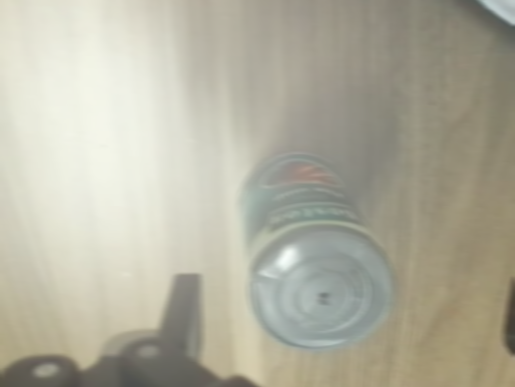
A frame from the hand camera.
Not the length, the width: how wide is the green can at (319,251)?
0.04 m.
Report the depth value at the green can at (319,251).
0.17 m.
